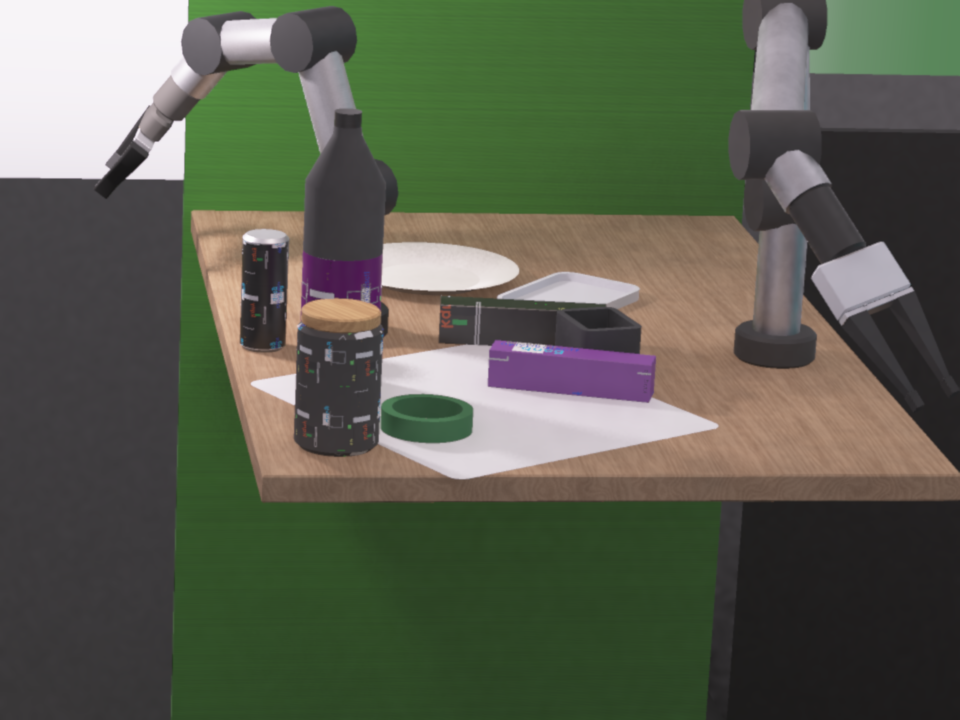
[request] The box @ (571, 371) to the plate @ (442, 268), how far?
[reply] approximately 0.52 metres
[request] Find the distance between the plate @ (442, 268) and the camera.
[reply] approximately 4.21 metres
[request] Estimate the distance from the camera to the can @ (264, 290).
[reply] approximately 3.81 metres
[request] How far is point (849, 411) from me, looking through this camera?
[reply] approximately 3.73 metres
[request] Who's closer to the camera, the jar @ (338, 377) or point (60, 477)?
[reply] the jar @ (338, 377)
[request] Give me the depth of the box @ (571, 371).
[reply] approximately 3.73 metres
